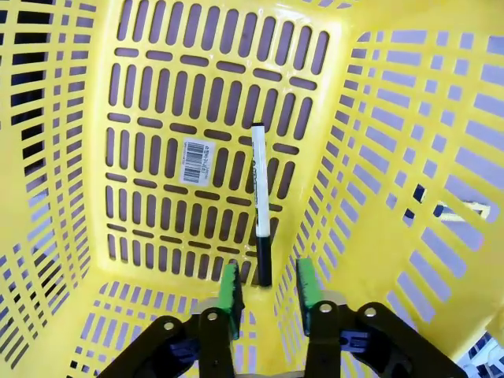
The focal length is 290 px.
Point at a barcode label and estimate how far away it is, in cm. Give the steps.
Location: (194, 159)
Edge pixels: (194, 184), (200, 139)
Size in the image = √((200 − 194)² + (184 − 139)²) = 45 px
Physical size ≈ 3.8 cm
Distance from the camera = focal length × physical size ÷ size in the image = 290 × 3.8 ÷ 45 = 24.5 cm
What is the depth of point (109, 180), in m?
0.232
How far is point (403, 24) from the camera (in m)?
0.129
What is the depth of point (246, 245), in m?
0.265
